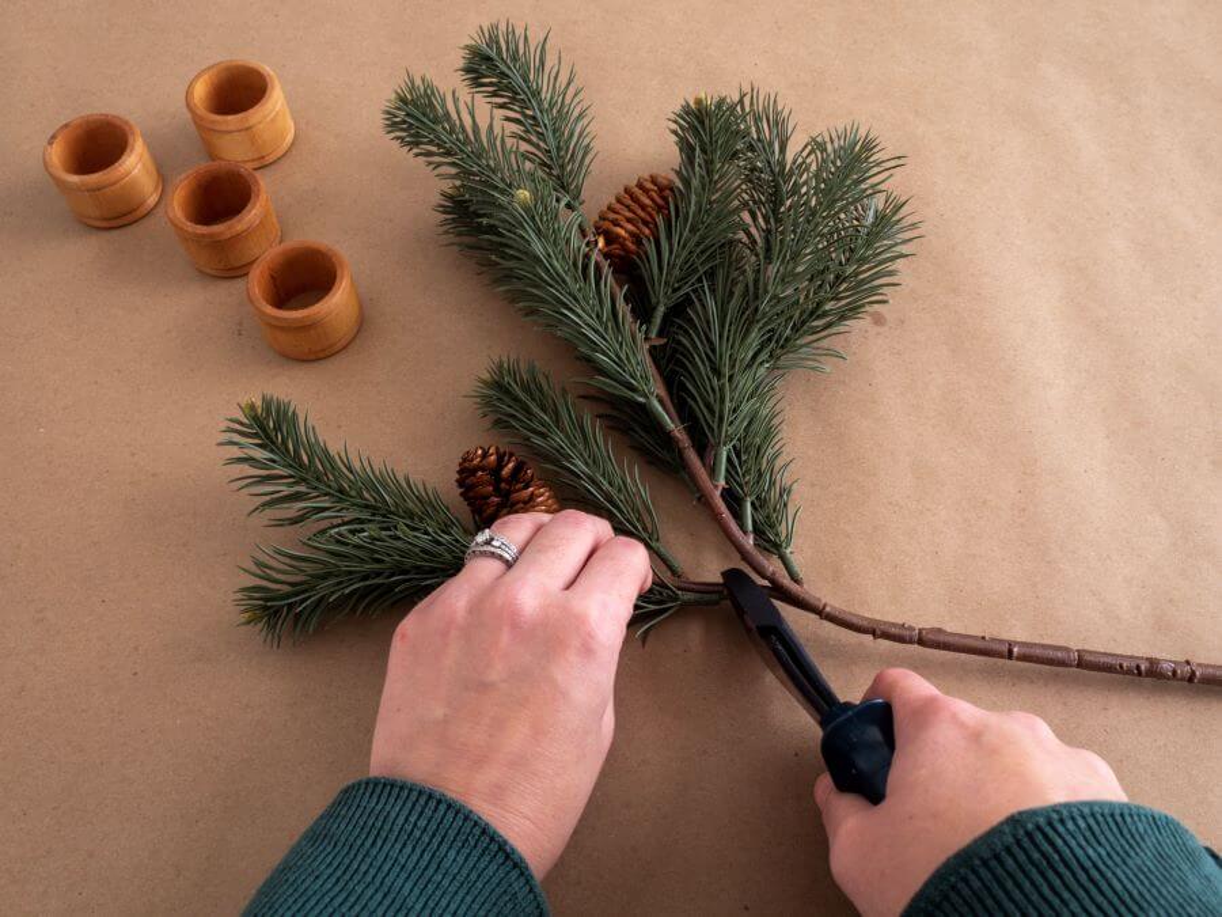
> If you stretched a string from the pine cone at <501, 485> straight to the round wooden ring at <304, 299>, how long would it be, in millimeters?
145 mm
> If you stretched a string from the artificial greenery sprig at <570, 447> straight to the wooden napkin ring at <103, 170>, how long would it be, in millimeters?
254 mm
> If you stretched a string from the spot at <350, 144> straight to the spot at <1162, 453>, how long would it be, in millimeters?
383 mm
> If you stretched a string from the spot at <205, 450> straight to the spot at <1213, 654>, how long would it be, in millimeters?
402 mm
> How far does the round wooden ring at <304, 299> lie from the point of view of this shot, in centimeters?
59 cm
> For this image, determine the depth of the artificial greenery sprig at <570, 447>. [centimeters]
51 cm
